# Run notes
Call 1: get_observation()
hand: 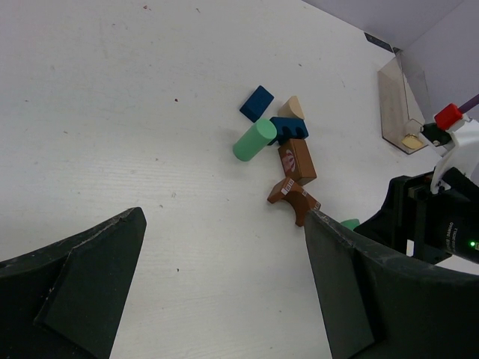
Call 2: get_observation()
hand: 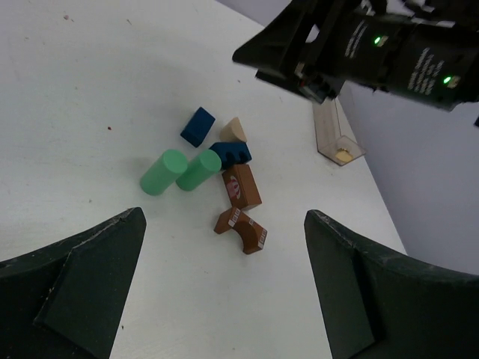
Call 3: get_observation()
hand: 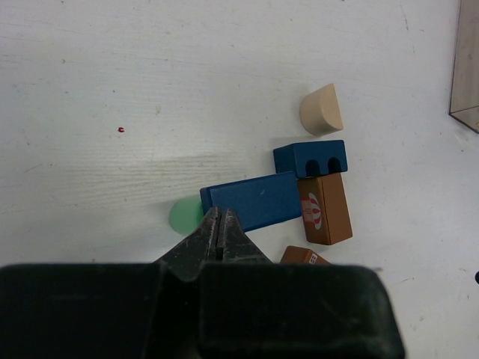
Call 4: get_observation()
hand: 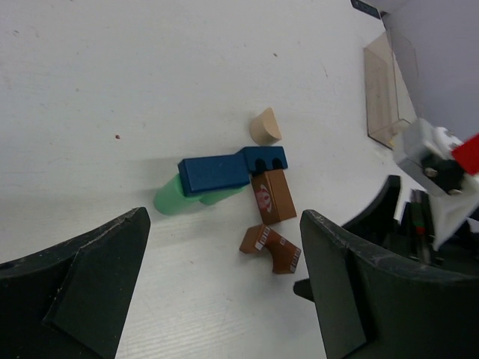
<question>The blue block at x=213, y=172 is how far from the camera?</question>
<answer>Along the camera's viewing axis, the blue block at x=213, y=172 is 0.250 m out.</answer>
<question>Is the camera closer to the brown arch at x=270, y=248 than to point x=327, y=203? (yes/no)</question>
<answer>Yes.</answer>
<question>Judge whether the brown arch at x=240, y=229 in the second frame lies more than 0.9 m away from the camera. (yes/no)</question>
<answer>No.</answer>
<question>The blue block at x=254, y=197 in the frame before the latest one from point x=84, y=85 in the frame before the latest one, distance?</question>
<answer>As the crow flies, the blue block at x=254, y=197 in the frame before the latest one to point x=84, y=85 in the frame before the latest one is 0.145 m.</answer>
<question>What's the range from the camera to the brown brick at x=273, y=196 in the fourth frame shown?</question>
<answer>The brown brick at x=273, y=196 in the fourth frame shown is at a depth of 0.335 m.</answer>
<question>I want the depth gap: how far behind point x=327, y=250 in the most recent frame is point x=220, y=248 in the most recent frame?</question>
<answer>The range offset of point x=220, y=248 in the most recent frame beyond point x=327, y=250 in the most recent frame is 0.208 m.</answer>
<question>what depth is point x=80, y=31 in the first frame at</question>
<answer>From where the picture was taken, point x=80, y=31 in the first frame is about 0.353 m away.</answer>
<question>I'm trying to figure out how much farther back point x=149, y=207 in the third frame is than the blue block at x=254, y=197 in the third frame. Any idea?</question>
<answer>Point x=149, y=207 in the third frame is more remote from the camera than the blue block at x=254, y=197 in the third frame by 0.047 m.</answer>
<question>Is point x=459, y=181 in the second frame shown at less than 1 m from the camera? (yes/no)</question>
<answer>Yes.</answer>
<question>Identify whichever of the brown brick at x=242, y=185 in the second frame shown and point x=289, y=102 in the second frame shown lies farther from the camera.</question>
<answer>Depth comparison of the brown brick at x=242, y=185 in the second frame shown and point x=289, y=102 in the second frame shown: the farther is point x=289, y=102 in the second frame shown.</answer>
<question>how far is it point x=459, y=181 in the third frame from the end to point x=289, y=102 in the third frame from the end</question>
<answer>Going straight from point x=459, y=181 in the third frame from the end to point x=289, y=102 in the third frame from the end covers 0.427 m.</answer>
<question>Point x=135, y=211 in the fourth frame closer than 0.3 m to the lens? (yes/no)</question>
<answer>Yes.</answer>
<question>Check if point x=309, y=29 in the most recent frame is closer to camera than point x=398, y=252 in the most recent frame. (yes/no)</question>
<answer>No.</answer>
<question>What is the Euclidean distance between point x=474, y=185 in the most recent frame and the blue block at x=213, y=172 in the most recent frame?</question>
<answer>Point x=474, y=185 in the most recent frame and the blue block at x=213, y=172 in the most recent frame are 0.178 m apart.</answer>
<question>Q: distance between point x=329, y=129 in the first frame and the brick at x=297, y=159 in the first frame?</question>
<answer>The actual distance between point x=329, y=129 in the first frame and the brick at x=297, y=159 in the first frame is close to 0.151 m.</answer>
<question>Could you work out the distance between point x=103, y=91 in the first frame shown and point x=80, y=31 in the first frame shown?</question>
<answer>Point x=103, y=91 in the first frame shown and point x=80, y=31 in the first frame shown are 0.089 m apart.</answer>
